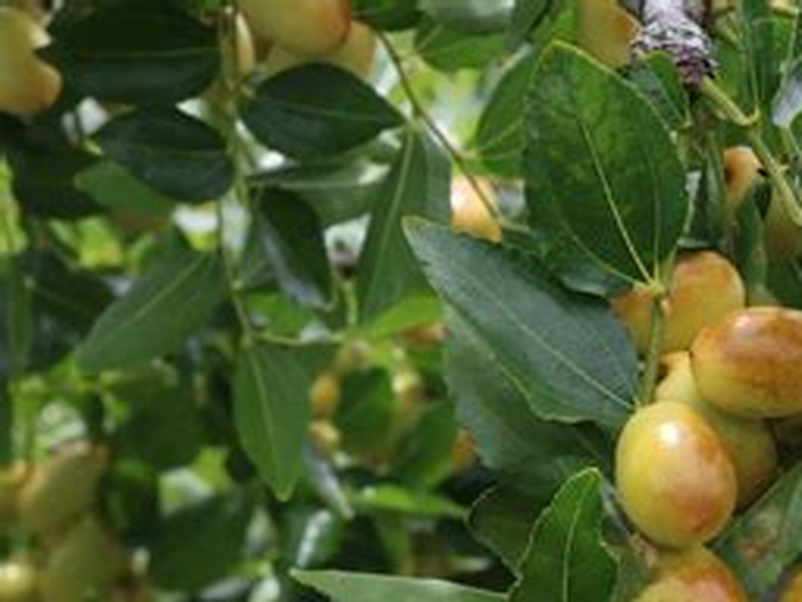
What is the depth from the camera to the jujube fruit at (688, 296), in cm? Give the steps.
Opposite edges: (631, 336), (736, 268)
Physical span across the line of sight ≈ 2.3 cm
Apparent span = √((736 - 631)² + (336 - 268)²) = 125 px
Focal length ≈ 3660 px
Depth = focal length · physical span / apparent span = 3660 · 2.3 / 125 = 67.3 cm
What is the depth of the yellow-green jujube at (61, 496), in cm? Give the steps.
Opposite edges: (61, 448), (61, 529)
Physical span across the line of sight ≈ 2.0 cm
Apparent span = 529 - 448 = 81 px
Depth = focal length · physical span / apparent span = 3660 · 2.0 / 81 = 90.4 cm
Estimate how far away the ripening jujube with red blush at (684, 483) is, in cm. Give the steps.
Opposite edges: (676, 400), (676, 549)
Physical span across the line of sight ≈ 2.5 cm
Apparent span = 549 - 400 = 149 px
Depth = focal length · physical span / apparent span = 3660 · 2.5 / 149 = 61.4 cm
